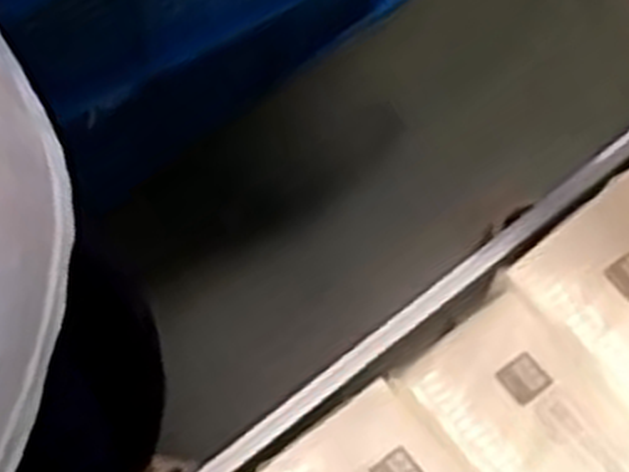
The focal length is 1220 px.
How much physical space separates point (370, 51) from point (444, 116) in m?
0.141

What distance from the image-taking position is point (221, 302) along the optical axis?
5.186 ft

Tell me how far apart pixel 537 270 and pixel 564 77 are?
1255 millimetres

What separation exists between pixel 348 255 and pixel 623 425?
120.1cm

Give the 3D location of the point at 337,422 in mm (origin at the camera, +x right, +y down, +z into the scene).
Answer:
(8, 65, 426)

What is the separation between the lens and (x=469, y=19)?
1.712 m

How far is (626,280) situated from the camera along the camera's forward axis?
0.456 meters

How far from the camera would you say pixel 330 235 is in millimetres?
1646

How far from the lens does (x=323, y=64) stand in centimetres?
172.9

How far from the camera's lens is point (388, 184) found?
1671 millimetres

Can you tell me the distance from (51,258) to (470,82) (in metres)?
1.276

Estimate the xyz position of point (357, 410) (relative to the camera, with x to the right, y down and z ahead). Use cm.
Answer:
(1.5, 6.1, 42.8)

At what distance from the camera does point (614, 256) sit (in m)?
0.460

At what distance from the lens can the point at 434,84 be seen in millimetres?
1704

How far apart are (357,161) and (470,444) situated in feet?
4.166

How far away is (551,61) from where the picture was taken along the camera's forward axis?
167.5 centimetres

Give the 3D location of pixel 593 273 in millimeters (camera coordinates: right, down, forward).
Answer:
(103, 14, 458)

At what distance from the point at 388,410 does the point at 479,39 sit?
1335mm
